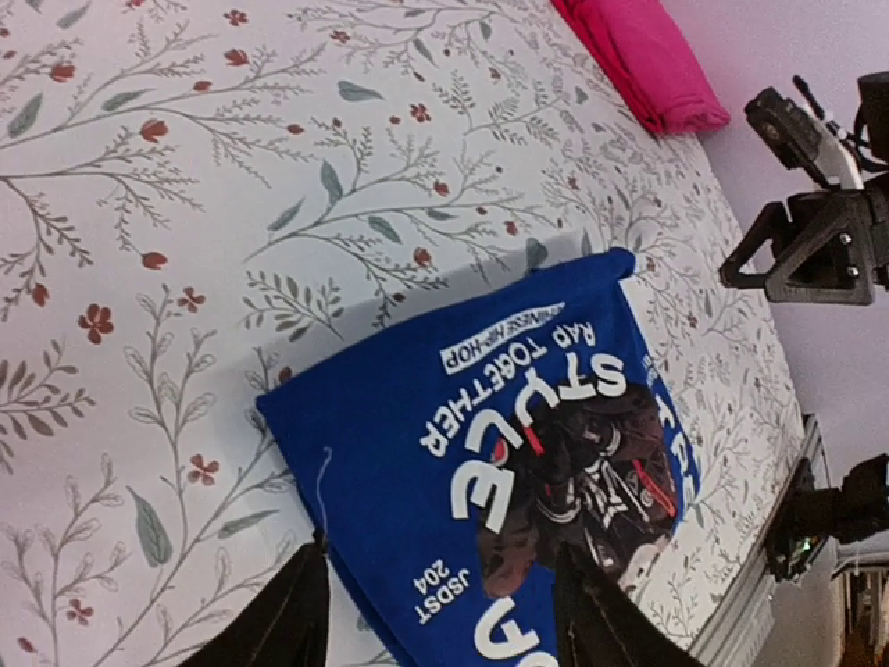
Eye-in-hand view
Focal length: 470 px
Would a person carrying the blue cloth at (502, 427) over to the bare floral table cover at (245, 186) have to move it toward the right or the left side of the photo? Answer: Left
In the displayed image, does the bare floral table cover at (245, 186) lie down or up relative to the blue cloth at (502, 427)? Answer: Up
